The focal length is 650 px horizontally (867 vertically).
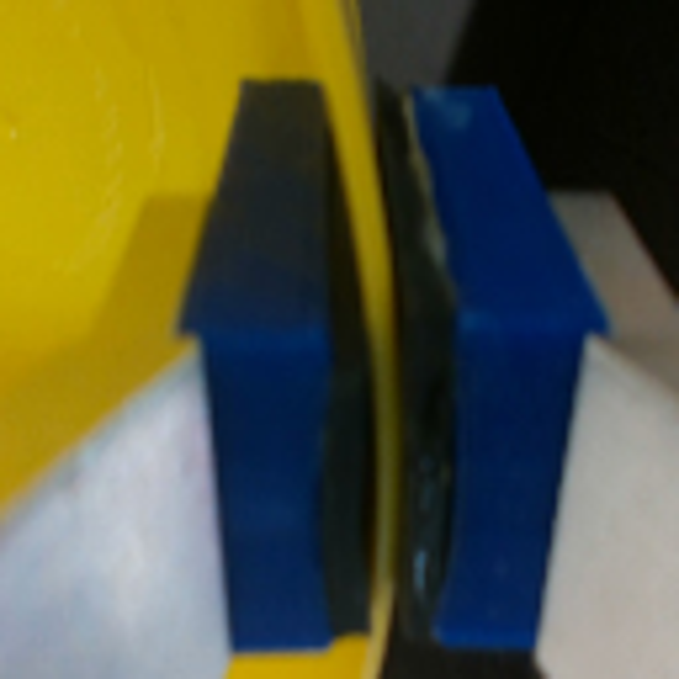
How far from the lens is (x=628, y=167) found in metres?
0.318

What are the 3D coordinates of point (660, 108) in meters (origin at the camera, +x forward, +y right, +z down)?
(0.296, 0.143, -0.077)

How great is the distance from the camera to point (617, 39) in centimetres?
29.7

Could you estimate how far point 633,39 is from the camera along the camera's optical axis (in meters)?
0.292

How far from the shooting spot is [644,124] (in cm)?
30.4

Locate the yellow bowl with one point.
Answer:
(119, 241)

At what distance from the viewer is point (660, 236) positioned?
1.044 feet

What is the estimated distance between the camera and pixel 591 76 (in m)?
0.313

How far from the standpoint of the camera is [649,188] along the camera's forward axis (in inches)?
12.33

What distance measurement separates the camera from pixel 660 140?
0.988 feet
